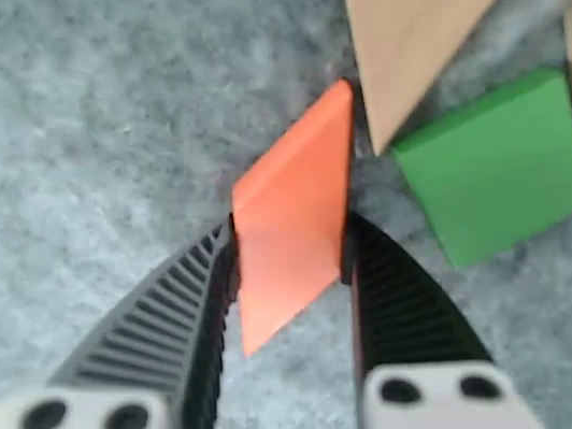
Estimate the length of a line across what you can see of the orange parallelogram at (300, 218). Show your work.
Real size ≈ 2.5 cm
Endpoints: (232, 212), (344, 222)
Apparent size = √((344 - 232)² + (222 - 212)²) = 112 px
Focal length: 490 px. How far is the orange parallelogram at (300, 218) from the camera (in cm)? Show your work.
Depth = focal length · real size / apparent size = 490 · 2.5 / 112 = 10.9 cm
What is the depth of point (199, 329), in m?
0.09
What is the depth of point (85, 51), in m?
0.10
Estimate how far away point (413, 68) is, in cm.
9.3
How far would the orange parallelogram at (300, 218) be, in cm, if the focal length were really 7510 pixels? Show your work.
Depth = focal length · real size / apparent size = 7510 · 2.5 / 112 = 167.6 cm
